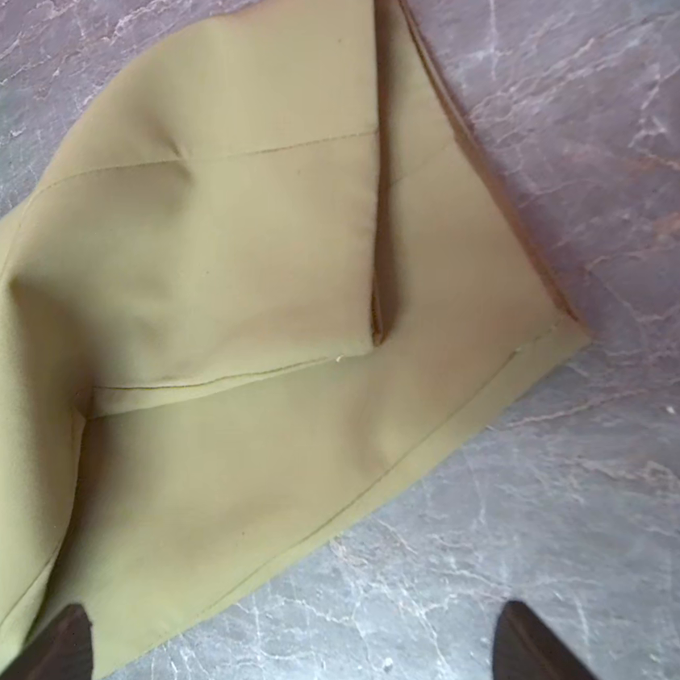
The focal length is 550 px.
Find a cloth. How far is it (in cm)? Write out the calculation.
Position in the image: (258, 305)
Edges: (36, 188), (259, 585)
Size in pixels = √((259 - 36)² + (585 - 188)²) = 455 px
True size ≈ 16.8 cm
Distance = focal length × true size / size in pixels = 550 × 16.8 / 455 = 20.3 cm
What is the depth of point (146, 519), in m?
0.229
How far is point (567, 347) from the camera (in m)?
0.171
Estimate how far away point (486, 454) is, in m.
0.178
